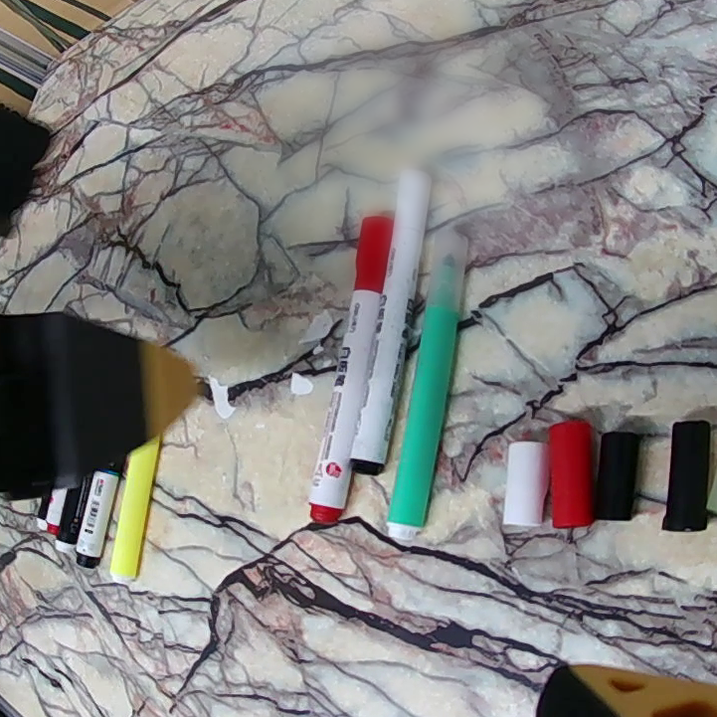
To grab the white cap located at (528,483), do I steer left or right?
right
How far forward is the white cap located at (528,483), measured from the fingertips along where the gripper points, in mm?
120 millimetres
